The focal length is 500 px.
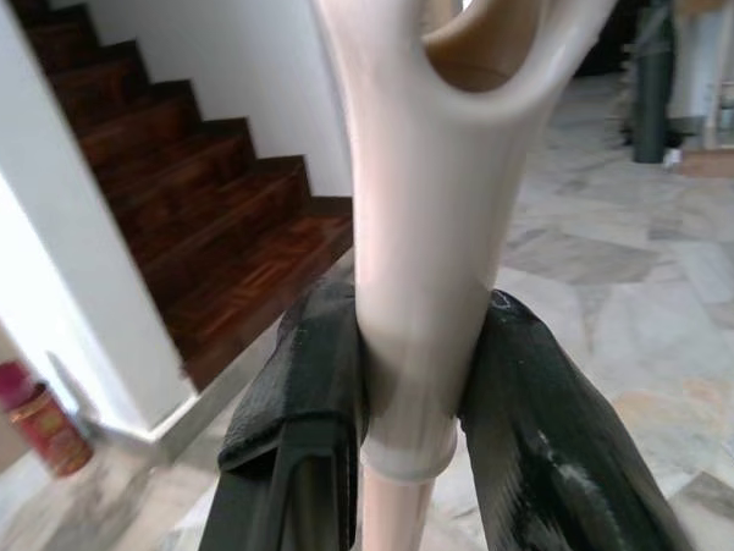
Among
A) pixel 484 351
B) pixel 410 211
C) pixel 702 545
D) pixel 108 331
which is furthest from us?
pixel 108 331

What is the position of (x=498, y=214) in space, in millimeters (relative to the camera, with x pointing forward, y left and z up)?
(66, -18, 8)

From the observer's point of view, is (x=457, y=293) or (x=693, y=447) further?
(x=693, y=447)

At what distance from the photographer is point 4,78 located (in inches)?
32.90

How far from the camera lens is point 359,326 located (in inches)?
3.22

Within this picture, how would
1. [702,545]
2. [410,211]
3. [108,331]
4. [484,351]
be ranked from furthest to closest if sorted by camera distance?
[108,331] → [702,545] → [484,351] → [410,211]

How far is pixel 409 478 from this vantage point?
0.110 m

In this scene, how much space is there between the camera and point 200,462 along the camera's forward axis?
1.150 m

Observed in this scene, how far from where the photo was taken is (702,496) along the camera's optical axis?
2.810ft

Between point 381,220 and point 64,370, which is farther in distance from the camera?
point 64,370

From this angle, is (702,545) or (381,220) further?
(702,545)

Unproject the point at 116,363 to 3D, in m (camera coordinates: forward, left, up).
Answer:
(1.031, 0.512, -0.180)

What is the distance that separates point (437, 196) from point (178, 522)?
3.763 ft

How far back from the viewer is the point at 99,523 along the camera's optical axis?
3.471ft

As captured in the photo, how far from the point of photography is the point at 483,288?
7.5cm

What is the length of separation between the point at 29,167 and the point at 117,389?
47.2 centimetres

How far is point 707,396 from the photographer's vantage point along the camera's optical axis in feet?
3.327

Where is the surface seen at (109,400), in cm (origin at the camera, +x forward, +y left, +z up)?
(112.1, 57.3, -27.7)

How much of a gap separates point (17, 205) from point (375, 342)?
3.263ft

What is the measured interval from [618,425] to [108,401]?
4.101ft

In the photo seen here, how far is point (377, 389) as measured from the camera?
0.274ft

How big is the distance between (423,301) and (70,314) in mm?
1069
